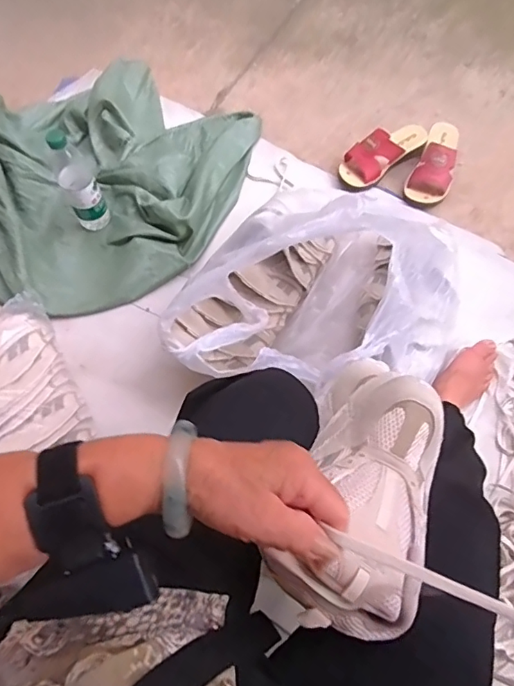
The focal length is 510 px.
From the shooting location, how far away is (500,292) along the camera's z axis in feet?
3.21

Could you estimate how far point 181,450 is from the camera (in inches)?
11.36

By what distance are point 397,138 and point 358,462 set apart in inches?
36.15

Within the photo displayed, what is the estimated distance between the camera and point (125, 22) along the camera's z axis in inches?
52.48

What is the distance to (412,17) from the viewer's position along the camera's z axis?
1.38 m

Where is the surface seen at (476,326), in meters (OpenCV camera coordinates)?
(0.409, -0.030, 0.947)

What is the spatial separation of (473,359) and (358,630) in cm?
59.5

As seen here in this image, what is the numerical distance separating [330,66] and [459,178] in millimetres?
445

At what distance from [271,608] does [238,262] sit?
42.4cm

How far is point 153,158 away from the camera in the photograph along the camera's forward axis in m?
1.03

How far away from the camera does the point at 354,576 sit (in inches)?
13.81

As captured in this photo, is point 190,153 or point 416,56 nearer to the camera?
point 190,153

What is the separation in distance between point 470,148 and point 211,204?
61.1cm

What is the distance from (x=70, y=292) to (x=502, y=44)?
50.72 inches

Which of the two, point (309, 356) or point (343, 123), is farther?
point (343, 123)

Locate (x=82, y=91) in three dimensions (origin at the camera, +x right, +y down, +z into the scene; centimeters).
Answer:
(-39.5, -57.1, 115.5)

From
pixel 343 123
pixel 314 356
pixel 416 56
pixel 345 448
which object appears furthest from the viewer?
pixel 416 56

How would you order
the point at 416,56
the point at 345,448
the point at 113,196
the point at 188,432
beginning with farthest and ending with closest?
the point at 416,56 → the point at 113,196 → the point at 345,448 → the point at 188,432

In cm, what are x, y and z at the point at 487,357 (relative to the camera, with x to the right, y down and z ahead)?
(39.7, 2.4, 87.8)

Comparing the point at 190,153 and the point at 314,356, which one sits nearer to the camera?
the point at 314,356

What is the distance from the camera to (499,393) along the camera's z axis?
88.7cm

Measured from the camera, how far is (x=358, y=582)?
350 mm

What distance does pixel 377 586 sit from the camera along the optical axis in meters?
0.35
